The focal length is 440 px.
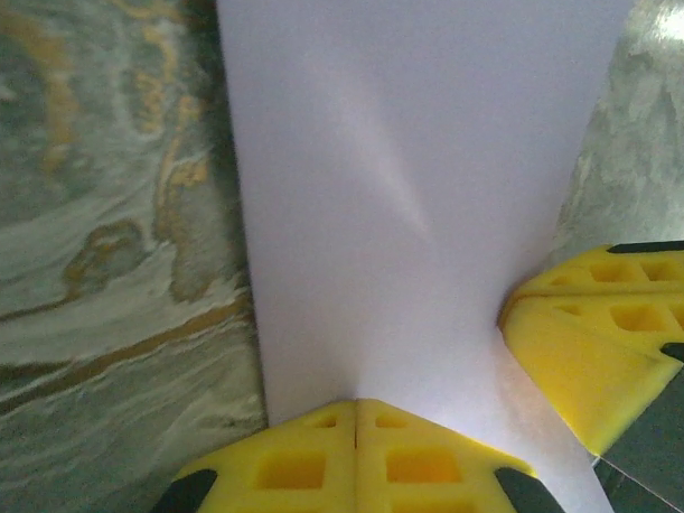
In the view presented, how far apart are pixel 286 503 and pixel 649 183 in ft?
0.62

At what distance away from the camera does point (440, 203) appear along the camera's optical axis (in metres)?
0.09

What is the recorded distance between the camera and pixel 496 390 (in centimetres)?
14.1

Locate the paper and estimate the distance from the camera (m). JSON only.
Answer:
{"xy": [409, 192], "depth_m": 0.079}

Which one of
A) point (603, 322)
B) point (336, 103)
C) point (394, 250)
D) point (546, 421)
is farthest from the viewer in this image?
point (546, 421)

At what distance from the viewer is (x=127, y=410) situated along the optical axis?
0.193 feet

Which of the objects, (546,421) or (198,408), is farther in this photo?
(546,421)

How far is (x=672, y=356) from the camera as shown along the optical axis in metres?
0.09

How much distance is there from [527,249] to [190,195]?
98 millimetres

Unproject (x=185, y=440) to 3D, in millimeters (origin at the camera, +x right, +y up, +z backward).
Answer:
(-24, -28, -67)

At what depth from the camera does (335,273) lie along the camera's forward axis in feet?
0.24

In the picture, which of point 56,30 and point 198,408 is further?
point 198,408

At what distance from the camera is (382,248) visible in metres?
0.08

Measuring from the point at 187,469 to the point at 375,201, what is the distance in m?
0.05

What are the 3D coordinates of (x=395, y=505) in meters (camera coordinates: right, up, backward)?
(0.007, -0.032, -0.056)

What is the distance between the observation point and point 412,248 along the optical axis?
0.09 m

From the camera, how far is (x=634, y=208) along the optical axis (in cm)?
17.5

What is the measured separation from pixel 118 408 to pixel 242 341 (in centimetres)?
1.9
